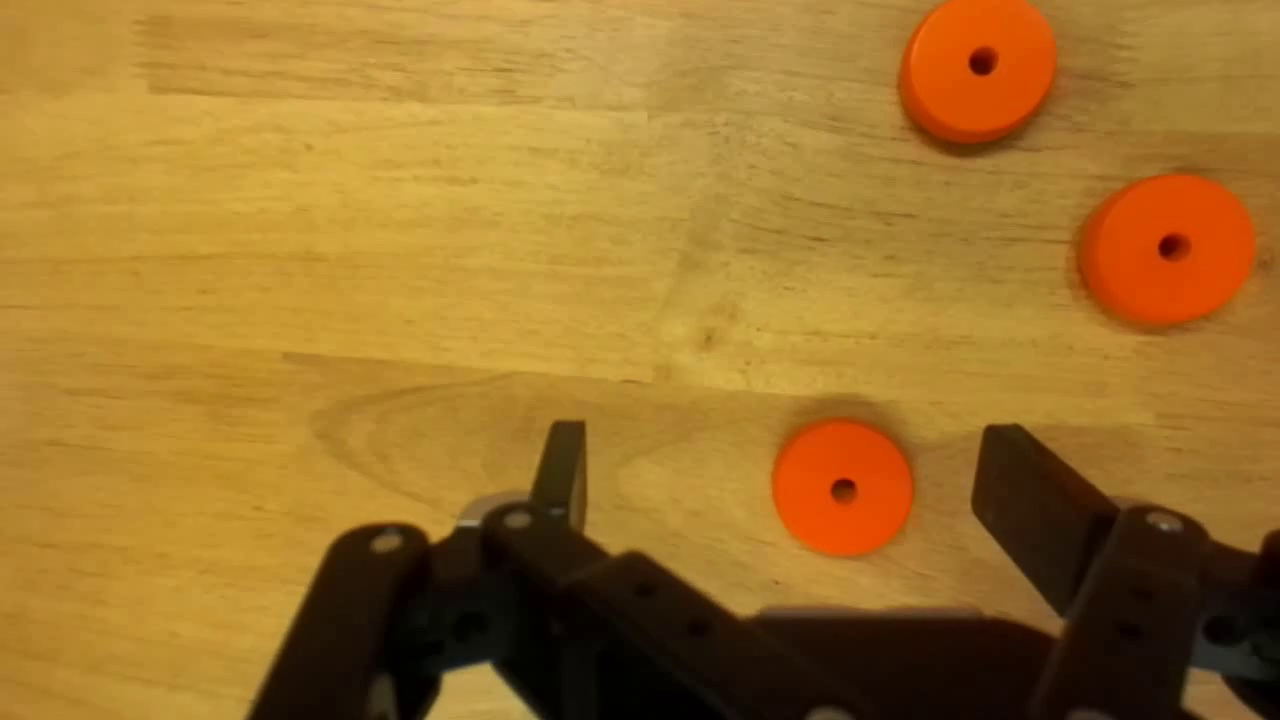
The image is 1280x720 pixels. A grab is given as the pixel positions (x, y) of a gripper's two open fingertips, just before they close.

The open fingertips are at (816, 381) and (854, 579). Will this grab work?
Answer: Yes

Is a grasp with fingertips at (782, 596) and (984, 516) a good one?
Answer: No

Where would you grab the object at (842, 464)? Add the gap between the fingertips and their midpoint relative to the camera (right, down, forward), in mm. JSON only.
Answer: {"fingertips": [[744, 528], [937, 431]], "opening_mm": 59, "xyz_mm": [54, 32, 202]}

